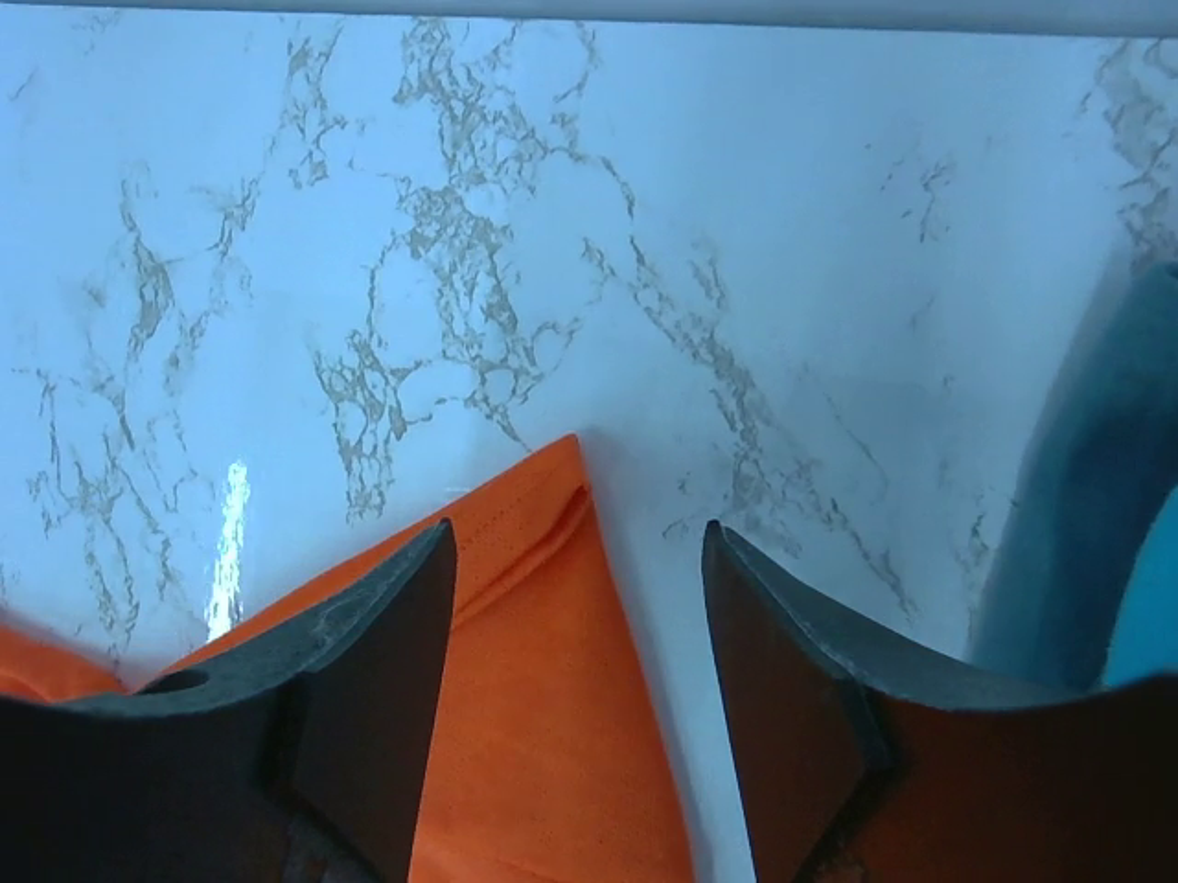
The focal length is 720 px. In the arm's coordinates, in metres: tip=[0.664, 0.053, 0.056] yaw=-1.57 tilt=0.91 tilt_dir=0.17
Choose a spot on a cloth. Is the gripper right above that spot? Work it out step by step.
Cloth: pixel (549, 786)
Spot straight below the gripper: (605, 529)
Gap right in the image ≈ -0.017 m
Gap up in the image ≈ -0.069 m
Image right, in the arm's axes = (cos(yaw), sin(yaw)) = (cos(-1.57), sin(-1.57)) = (0.001, -1.000)
Image up, in the arm's axes = (-sin(yaw), cos(yaw)) = (1.000, 0.001)
Move = gap right × image right + gap up × image up = -0.017 × (0.001, -1.000) + (-0.069) × (1.000, 0.001) = (-0.069, 0.017) m
Goal = tip + move = (0.664, 0.053) + (-0.069, 0.017) = (0.595, 0.070) m
Distance to move = √((-0.069)² + 0.017²) = 0.071 m
Lined up (within 0.02 m)? 0.071 ≥ 0.02, so no
